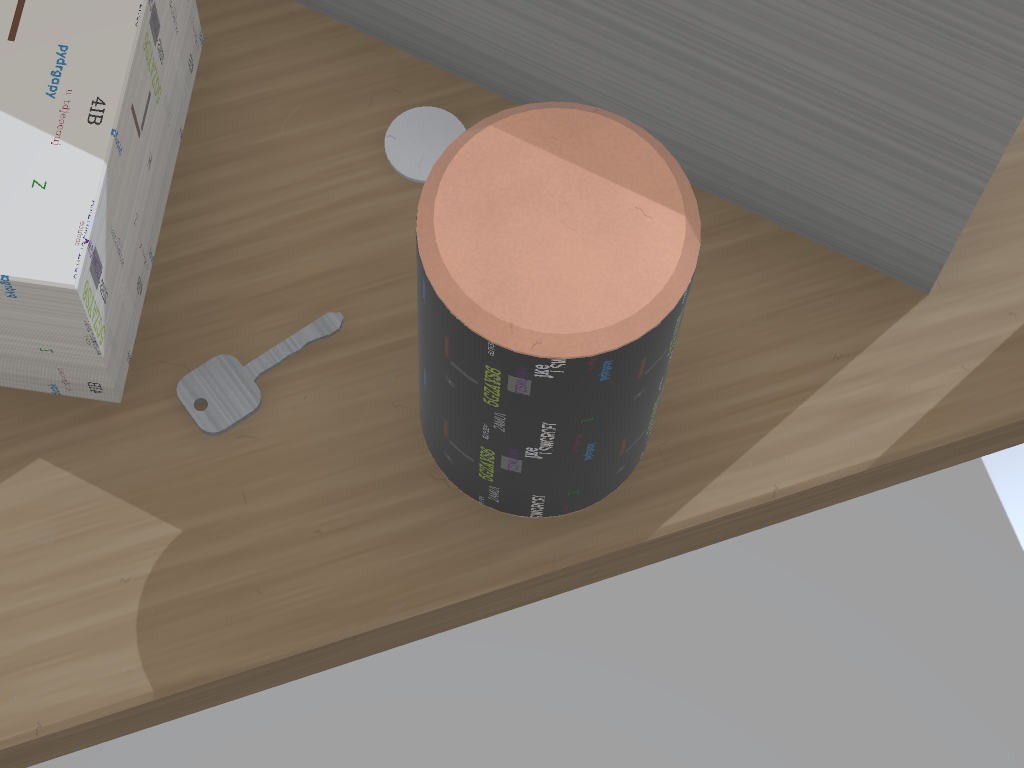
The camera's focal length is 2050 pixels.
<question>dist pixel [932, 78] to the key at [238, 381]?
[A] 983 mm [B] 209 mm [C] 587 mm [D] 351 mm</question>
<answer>B</answer>
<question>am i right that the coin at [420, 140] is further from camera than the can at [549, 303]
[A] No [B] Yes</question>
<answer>B</answer>
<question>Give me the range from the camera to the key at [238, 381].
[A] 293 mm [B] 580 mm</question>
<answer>B</answer>
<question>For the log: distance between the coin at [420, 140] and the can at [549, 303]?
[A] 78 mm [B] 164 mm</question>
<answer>B</answer>
